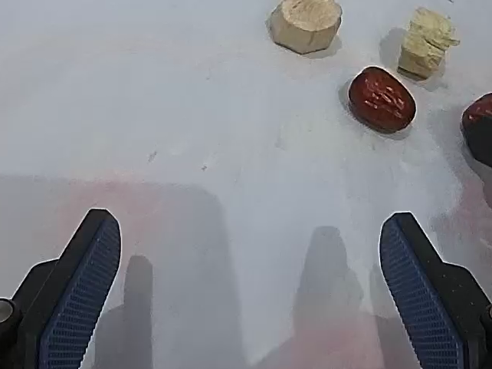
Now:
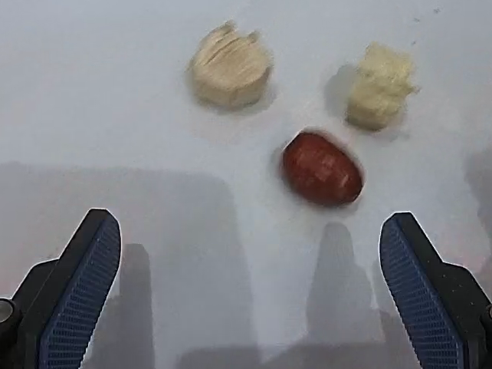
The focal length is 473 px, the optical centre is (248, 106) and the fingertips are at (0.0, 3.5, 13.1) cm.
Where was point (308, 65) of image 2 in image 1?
[364, 27]
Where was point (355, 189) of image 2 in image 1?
[410, 116]
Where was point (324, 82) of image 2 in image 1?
[377, 41]
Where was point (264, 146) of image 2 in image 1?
[333, 81]
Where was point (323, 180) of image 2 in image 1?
[387, 102]
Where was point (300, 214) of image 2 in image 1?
[364, 135]
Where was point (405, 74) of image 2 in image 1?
[447, 30]
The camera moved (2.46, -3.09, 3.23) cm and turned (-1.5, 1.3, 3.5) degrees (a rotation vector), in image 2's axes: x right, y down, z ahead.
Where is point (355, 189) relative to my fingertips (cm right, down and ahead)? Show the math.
Match in image 1: (410, 116)
Lens distortion: small
Without the rotation = (410, 116) rotated by (1.5, -1.3, -3.5) degrees = (398, 94)
Parallax in y = 94 - 189 = -95 px
Pixels from centre = 94 - 106 = -12 px
Depth = (focal length * move down - pixels from centre * move ahead) / parallax = (473 * (-3.09) - (-12) * 3.23) / (-95) = (-1461.57 - (-38.76)) / (-95) = -1422.81 / (-95) = 15.0 cm
Right of the camera: about 3.5 cm
Down from the camera: about 2.7 cm
Offset = (right, down, depth) - fingertips = (3.5, 2.7, 15.0) - (0.0, 3.5, 13.1) = (3.5, -0.8, 1.9) cm
Between the fingers? no
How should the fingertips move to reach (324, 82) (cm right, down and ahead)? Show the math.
Match in image 1: (377, 41)
Lens distortion: small
Without the rotation = (377, 41) rotated by (1.5, -1.3, -3.5) degrees = (361, 21)
Parallax in y = 21 - 82 = -61 px
Pixels from centre = 21 - 106 = -85 px
Depth = (focal length * move down - pixels from centre * move ahead) / parallax = (473 * (-3.09) - (-85) * 3.23) / (-61) = (-1461.57 - (-274.55)) / (-61) = -1187.02 / (-61) = 19.5 cm
Right of the camera = (x - centre x) * depth / focal length = (324 - 248) * 19.5 / 473 = 3.1 cm
Down from the camera = (y - centre y) * depth / focal length = (82 - 106) * 19.5 / 473 = -1.0 cm
Offset = (right, down, depth) - fingertips = (3.1, -1.0, 19.5) - (0.0, 3.5, 13.1) = (3.1, -4.5, 6.4) cm
Between the fingers? no
